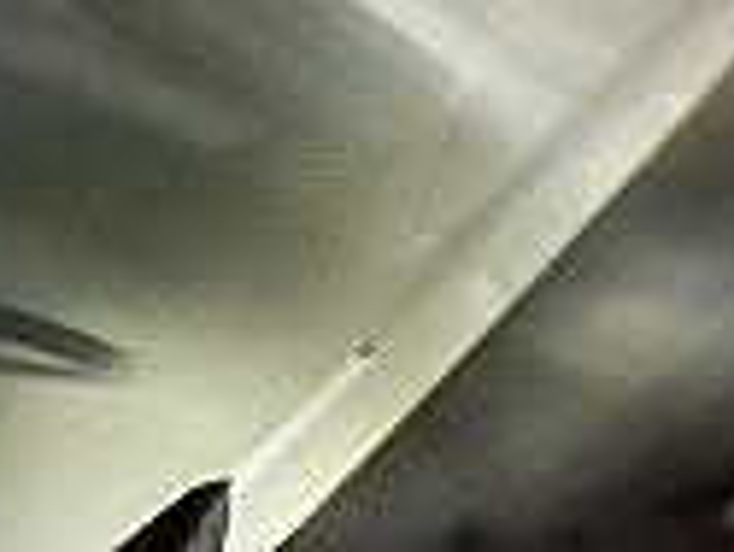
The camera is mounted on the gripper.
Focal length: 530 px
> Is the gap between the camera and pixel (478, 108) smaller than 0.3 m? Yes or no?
Yes
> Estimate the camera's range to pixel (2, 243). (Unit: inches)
3.4 in
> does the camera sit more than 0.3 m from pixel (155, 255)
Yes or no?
No
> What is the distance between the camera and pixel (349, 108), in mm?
118 mm
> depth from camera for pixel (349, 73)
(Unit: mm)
111 mm
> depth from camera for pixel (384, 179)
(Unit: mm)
147 mm
